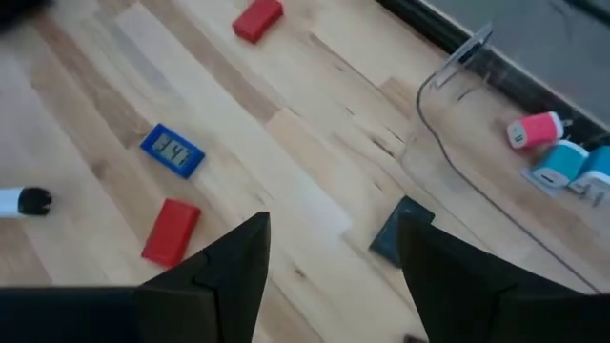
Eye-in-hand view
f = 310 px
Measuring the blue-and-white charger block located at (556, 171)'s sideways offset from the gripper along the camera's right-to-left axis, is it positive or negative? negative
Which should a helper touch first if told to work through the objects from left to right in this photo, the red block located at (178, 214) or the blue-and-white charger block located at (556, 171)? the red block
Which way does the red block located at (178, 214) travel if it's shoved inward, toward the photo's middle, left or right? right
